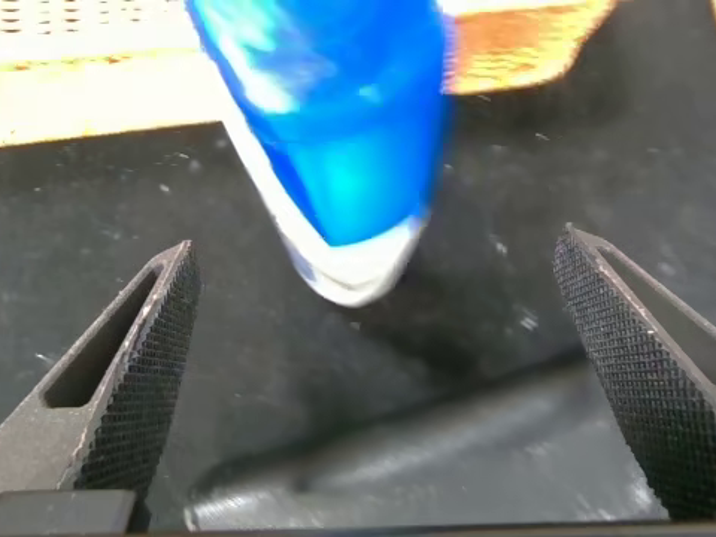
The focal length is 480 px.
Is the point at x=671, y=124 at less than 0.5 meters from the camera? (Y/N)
Y
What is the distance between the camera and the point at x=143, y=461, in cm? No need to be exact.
9 centimeters
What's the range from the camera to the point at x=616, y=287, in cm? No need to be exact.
10 centimeters
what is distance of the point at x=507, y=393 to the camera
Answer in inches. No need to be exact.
7 inches
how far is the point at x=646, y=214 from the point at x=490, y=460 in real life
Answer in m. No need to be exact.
0.14 meters
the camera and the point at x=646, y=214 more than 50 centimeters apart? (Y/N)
N
